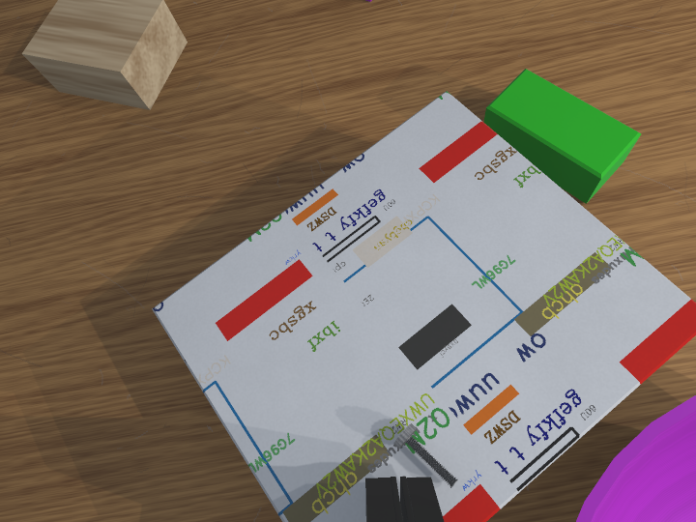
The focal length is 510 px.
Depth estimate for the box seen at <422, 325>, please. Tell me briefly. Roughly 15.3 centimeters from the viewpoint.
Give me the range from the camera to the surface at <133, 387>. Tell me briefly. 21.2 centimeters or so.
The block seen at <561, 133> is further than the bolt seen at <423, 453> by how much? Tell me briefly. Close to 6.7 centimeters.
